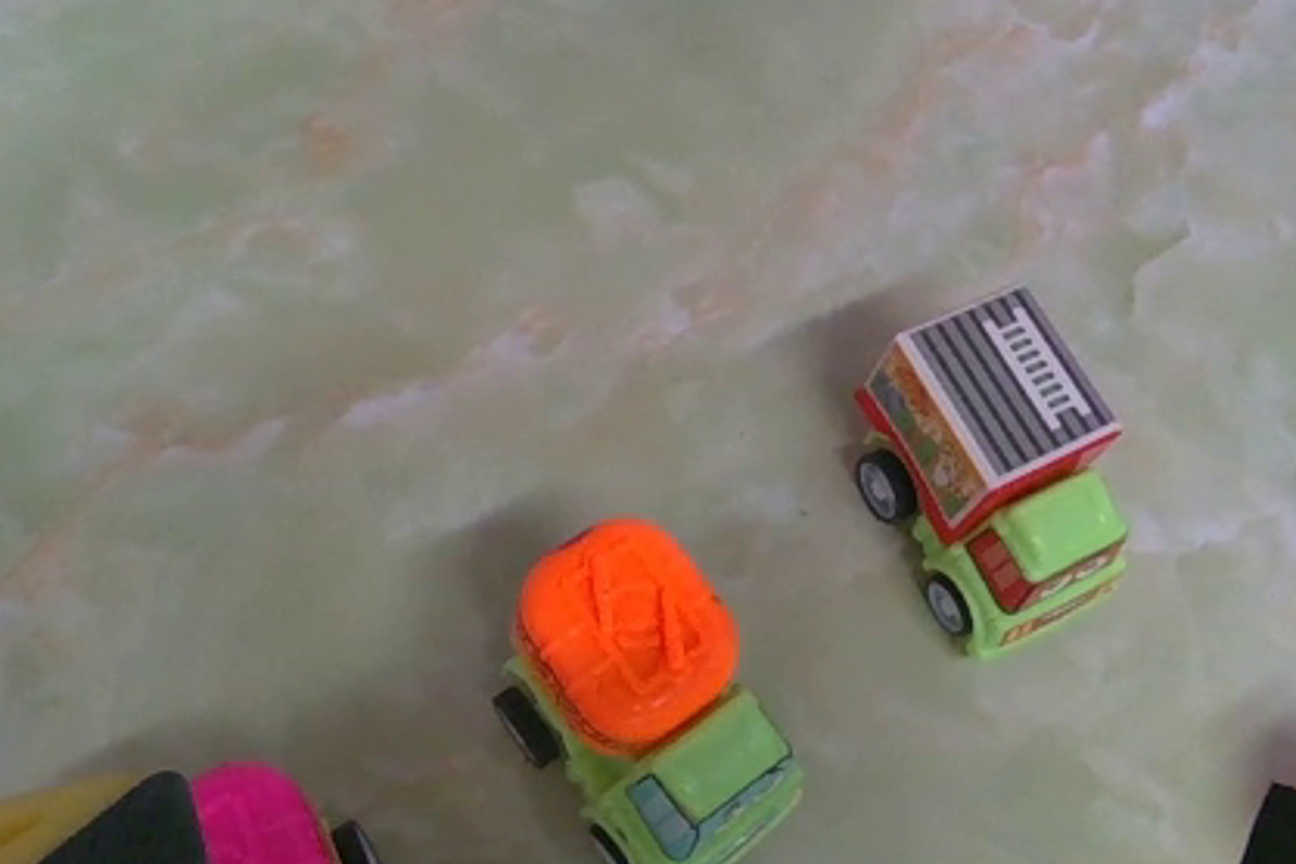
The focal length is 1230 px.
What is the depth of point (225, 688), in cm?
18.6
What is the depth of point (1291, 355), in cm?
24.3
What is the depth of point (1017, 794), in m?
0.196
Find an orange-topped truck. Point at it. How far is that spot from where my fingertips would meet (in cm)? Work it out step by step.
Where the fingertips would meet: at (728, 763), depth ≈ 9.5 cm
Orange-topped truck: at (629, 694), depth ≈ 16.1 cm
Ahead = object depth − fingertip depth = 16.1 − 9.5 = 6.6 cm
Right of the fingertips ≈ -1.2 cm
Down from the fingertips ≈ 1.1 cm
Distance = √(ahead² + right² + down²) = √(6.6² + (-1.2)² + 1.1²) = 6.8 cm
